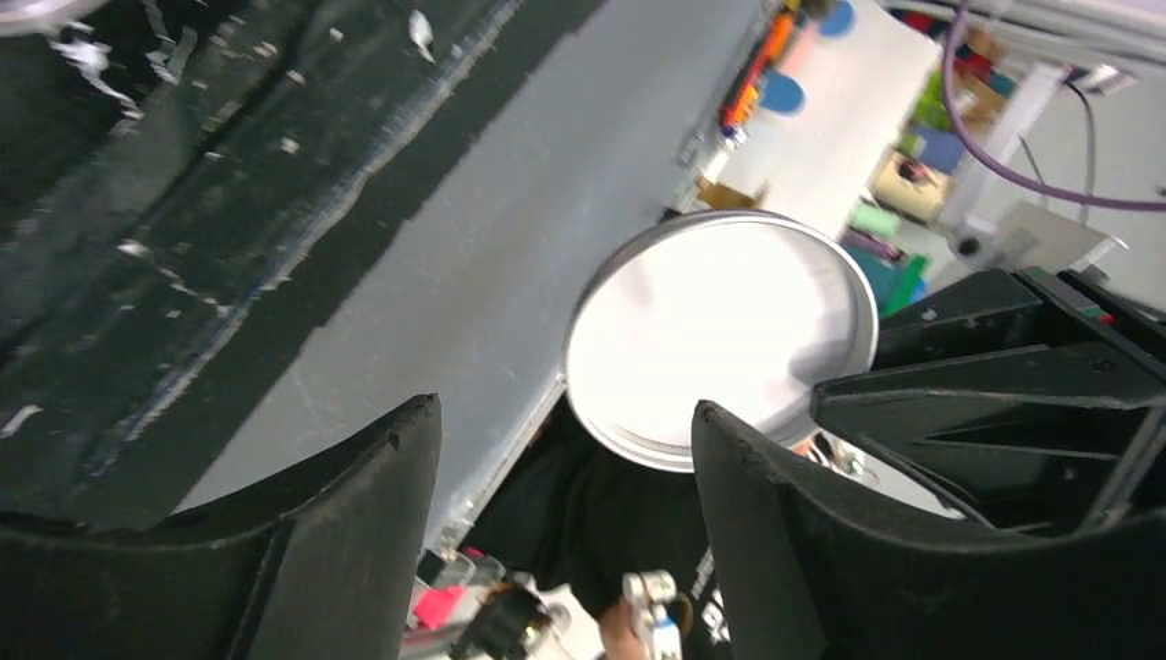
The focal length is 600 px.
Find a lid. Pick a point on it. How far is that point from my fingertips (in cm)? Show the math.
Where the fingertips would meet: pixel (562, 406), depth ≈ 14.9 cm
Lid: pixel (726, 316), depth ≈ 16.6 cm
Ahead = object depth - fingertip depth = 16.6 - 14.9 = 1.7 cm
Right of the fingertips ≈ 4.5 cm
Down from the fingertips ≈ -2.3 cm
Straight-line distance = √(ahead² + right² + down²) = √(1.7² + 4.5² + (-2.3)²) = 5.3 cm
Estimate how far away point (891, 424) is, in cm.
16.7
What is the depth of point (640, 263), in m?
0.15
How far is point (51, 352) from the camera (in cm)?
22.4
